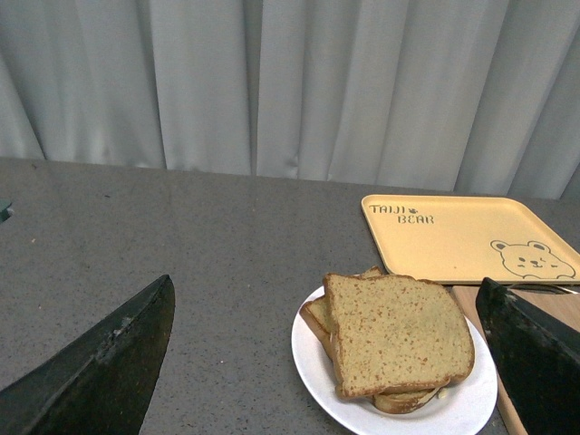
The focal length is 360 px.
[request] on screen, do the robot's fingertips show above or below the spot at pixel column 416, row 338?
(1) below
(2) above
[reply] 2
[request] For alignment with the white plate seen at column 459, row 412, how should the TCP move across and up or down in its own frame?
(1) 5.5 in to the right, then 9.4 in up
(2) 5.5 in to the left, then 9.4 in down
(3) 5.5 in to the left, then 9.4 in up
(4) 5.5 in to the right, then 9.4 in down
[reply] 4
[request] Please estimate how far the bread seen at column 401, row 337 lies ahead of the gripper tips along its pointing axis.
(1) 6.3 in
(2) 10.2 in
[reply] 1
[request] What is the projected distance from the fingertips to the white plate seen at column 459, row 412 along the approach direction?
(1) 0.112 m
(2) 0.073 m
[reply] 1
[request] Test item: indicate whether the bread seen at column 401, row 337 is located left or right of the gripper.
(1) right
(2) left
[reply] 1
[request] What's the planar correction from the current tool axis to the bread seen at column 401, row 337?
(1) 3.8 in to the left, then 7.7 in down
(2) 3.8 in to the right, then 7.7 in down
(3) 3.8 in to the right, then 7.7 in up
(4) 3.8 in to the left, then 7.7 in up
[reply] 2
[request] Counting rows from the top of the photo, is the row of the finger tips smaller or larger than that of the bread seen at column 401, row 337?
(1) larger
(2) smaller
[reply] 2
